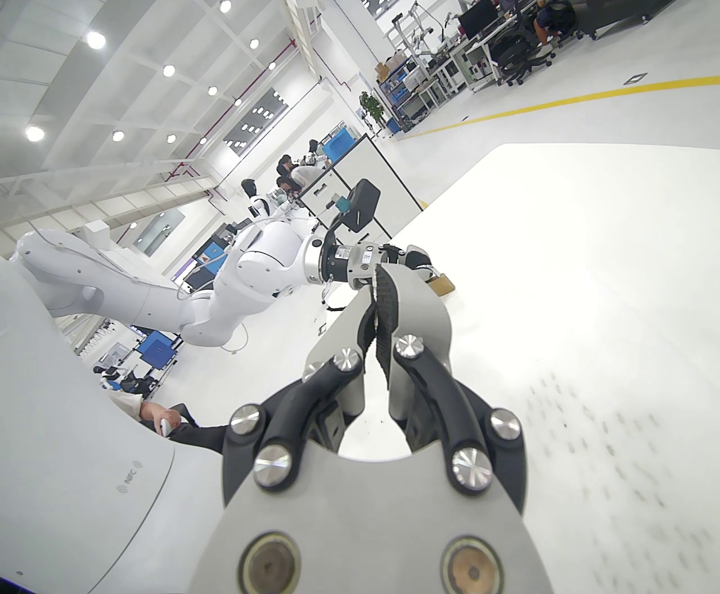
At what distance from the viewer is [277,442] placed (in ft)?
0.230

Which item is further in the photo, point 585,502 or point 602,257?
point 602,257

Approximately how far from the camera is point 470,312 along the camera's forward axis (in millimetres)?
361

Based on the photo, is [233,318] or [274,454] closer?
[274,454]

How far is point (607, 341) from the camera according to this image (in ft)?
0.719

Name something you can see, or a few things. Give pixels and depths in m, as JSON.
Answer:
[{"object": "lock", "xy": [441, 282], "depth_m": 0.412}]

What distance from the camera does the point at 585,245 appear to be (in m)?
0.299

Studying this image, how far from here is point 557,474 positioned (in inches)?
7.27

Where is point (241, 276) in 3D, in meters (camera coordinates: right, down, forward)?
(-0.206, -0.013, 0.442)

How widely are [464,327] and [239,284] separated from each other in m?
0.366

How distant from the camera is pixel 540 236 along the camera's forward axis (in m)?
0.358

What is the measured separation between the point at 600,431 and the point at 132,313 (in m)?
0.666

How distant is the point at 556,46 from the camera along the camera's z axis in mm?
3474

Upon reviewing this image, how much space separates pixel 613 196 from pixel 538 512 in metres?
0.349

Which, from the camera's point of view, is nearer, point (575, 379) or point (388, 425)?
point (575, 379)

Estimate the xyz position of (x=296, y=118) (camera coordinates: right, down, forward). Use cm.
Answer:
(-166.2, -399.7, 634.0)

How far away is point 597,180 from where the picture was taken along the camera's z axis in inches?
13.74

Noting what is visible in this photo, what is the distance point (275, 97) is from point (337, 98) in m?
1.469
